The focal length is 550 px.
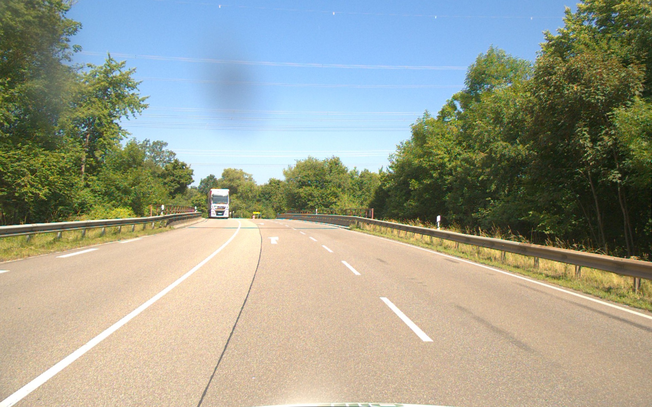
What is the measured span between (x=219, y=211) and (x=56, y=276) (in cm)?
6656

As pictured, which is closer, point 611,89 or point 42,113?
point 611,89

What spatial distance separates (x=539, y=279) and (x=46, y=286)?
31.6 feet

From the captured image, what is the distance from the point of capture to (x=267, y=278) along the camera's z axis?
36.5ft

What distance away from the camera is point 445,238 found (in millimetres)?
21690

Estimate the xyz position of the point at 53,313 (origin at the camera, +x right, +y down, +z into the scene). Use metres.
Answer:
(-3.73, 1.46, 7.36)

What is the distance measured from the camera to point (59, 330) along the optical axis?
6.52m

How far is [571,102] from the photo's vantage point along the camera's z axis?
18355 mm

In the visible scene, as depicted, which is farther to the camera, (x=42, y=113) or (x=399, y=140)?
(x=399, y=140)

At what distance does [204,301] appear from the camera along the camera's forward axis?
866 centimetres

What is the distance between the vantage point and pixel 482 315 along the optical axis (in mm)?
7699

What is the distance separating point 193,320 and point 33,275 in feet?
19.3

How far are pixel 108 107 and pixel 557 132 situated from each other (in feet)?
116

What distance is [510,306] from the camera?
848cm

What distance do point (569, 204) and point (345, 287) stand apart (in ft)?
40.1

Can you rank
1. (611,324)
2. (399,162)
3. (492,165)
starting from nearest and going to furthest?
1. (611,324)
2. (492,165)
3. (399,162)

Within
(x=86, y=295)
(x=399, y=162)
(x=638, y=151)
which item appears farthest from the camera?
(x=399, y=162)

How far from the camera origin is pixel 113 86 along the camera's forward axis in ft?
140

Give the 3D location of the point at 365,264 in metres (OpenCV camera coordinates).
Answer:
(0.90, 1.59, 14.29)

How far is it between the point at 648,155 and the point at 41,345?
14454mm

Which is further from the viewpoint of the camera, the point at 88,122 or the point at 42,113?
the point at 88,122

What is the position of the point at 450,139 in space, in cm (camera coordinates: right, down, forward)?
(774, -379, 3575)

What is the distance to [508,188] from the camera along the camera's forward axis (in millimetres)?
25656
